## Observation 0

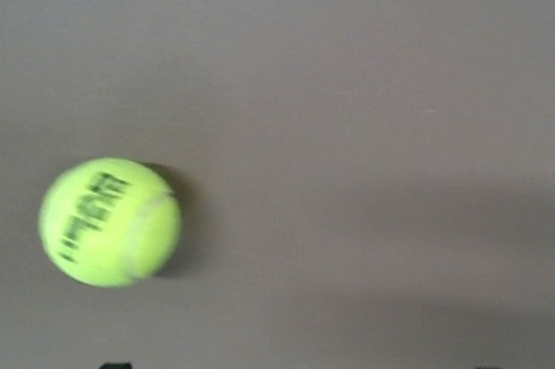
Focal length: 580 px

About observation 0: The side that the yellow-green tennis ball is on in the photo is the left.
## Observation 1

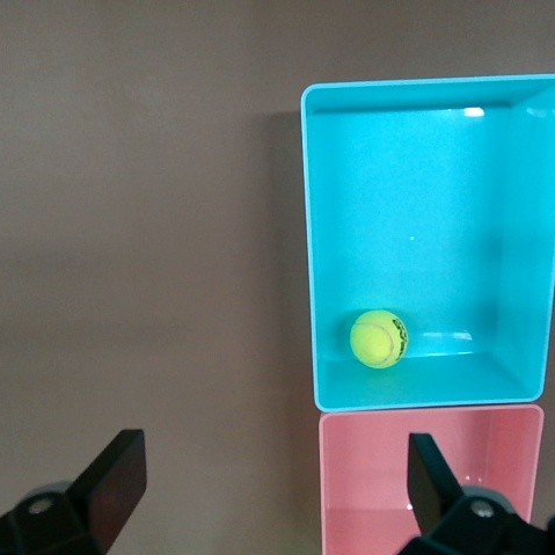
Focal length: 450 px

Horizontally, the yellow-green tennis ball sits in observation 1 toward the right.
